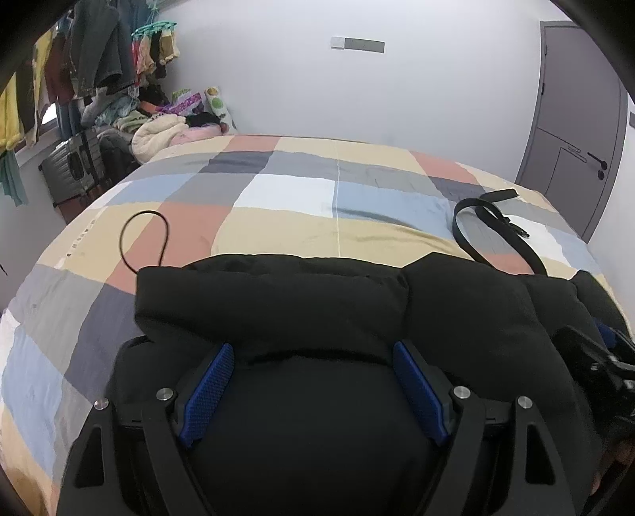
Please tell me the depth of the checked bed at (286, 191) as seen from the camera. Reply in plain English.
The checked bed at (286, 191) lies at roughly 18.6 inches from the camera.
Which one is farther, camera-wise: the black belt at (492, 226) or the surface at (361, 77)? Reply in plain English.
Comparing the black belt at (492, 226) with the surface at (361, 77), the object at greater depth is the surface at (361, 77).
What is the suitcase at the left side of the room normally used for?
It is used for carrying clothes and belongings when travelling.
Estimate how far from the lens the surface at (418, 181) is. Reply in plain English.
The distance from the camera to the surface at (418, 181) is 21.5 inches.
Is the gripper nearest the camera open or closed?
It is open.
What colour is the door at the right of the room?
Grey.
